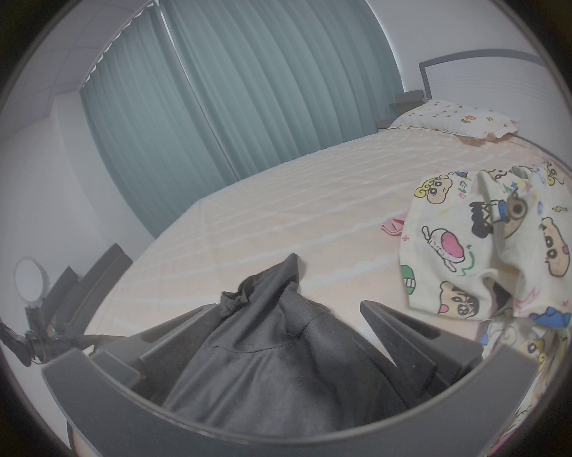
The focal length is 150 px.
The depth at point (150, 220) is 164 cm.
The range from the camera to point (252, 242) is 31 cm.
The vector from point (252, 242) to point (315, 139) has a length of 115 cm.
